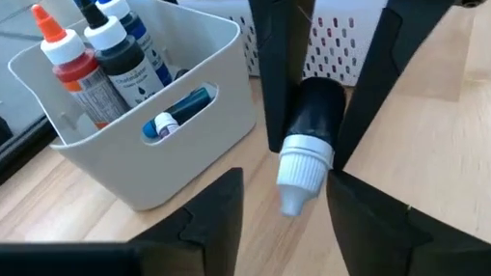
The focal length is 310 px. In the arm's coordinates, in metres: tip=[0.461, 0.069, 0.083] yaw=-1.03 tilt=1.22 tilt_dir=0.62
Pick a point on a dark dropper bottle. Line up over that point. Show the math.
Dark dropper bottle: at (307, 145)
Going straight down, the gripper lands at: (288, 184)
Error right in the picture ≈ 0.008 m
Error up in the picture ≈ 0.002 m
Picture right, in the arm's axes = (cos(yaw), sin(yaw)) = (cos(-1.03), sin(-1.03)) = (0.515, -0.857)
Picture up, in the arm's axes = (-sin(yaw), cos(yaw)) = (0.857, 0.515)
Move = error right × picture right + error up × picture up = 0.008 × (0.515, -0.857) + 0.002 × (0.857, 0.515) = (0.006, -0.006) m
Goal = tip + move = (0.461, 0.069) + (0.006, -0.006) = (0.467, 0.063) m
Distance to move = √(0.006² + (-0.006)²) = 0.008 m
Lined up before the move (within 0.02 m)? 0.008 < 0.02, so yes
